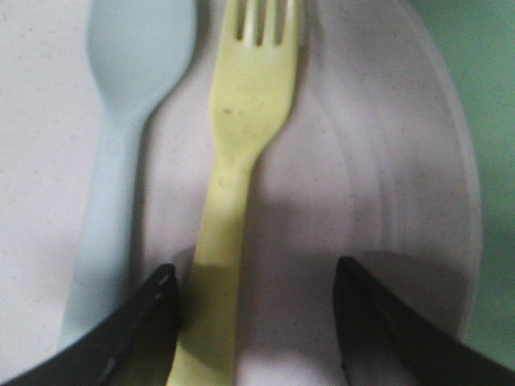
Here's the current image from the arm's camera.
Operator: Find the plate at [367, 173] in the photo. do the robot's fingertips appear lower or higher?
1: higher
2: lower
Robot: 2
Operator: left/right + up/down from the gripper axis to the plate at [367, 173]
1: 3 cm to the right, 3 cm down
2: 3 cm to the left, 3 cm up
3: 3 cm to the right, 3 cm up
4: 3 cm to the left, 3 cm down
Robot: 3
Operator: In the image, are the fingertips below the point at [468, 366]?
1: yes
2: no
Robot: 2
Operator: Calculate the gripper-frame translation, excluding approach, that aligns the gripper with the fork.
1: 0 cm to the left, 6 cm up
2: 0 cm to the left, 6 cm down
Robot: 1
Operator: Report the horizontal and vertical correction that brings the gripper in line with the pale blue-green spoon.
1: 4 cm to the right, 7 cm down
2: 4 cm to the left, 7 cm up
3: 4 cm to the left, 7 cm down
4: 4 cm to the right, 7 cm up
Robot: 2
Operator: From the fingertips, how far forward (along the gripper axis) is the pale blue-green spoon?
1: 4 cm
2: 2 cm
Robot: 2
